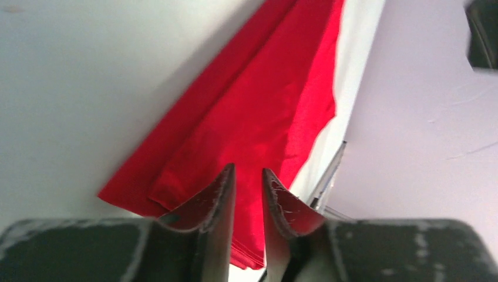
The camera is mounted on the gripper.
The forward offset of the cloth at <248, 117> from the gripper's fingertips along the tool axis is 35 mm.
